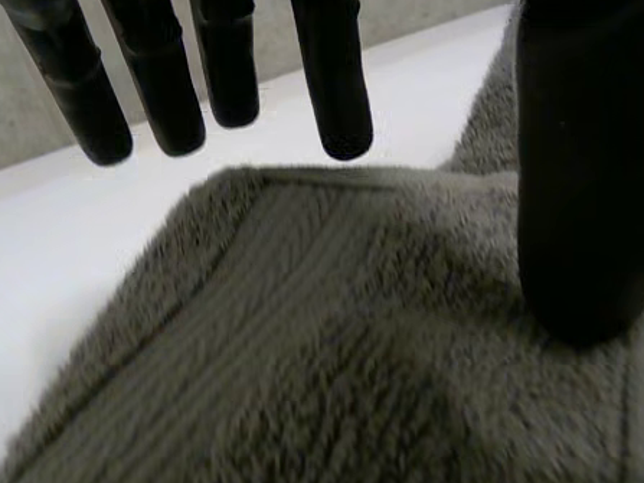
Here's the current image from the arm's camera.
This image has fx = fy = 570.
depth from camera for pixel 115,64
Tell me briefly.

About 58.1 centimetres from the camera.

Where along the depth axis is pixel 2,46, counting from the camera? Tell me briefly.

Somewhere near 52.6 centimetres.

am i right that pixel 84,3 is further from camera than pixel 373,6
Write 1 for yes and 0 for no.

0

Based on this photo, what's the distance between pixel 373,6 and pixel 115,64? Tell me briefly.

Roughly 34.0 centimetres.

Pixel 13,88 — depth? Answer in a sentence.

Pixel 13,88 sits about 53.9 centimetres away.

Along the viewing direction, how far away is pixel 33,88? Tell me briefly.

Estimated at 54.7 centimetres.

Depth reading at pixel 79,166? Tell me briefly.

Around 47.8 centimetres.

